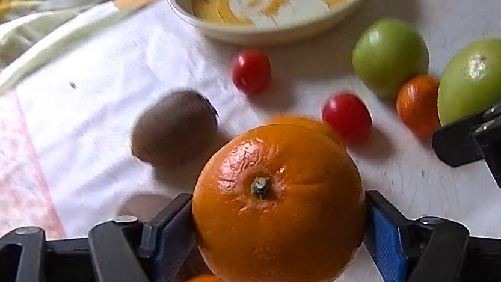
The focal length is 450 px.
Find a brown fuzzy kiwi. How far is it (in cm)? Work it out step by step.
Position in the image: (177, 127)
Edge pixels: (136, 157), (209, 103)
Span in the image = sqrt((209 - 136)**2 + (157 - 103)**2) = 91 px
Actual span ~ 6.2 cm
Depth = focal length * actual span / span in the image = 450 * 6.2 / 91 = 30.7 cm
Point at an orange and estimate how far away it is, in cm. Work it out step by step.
Position in the image: (278, 202)
Edge pixels: (193, 224), (364, 199)
Span in the image = sqrt((364 - 193)**2 + (224 - 199)**2) = 173 px
Actual span ~ 5.2 cm
Depth = focal length * actual span / span in the image = 450 * 5.2 / 173 = 13.5 cm
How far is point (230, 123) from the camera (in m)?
0.328
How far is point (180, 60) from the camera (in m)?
0.384
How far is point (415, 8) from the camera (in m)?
0.391
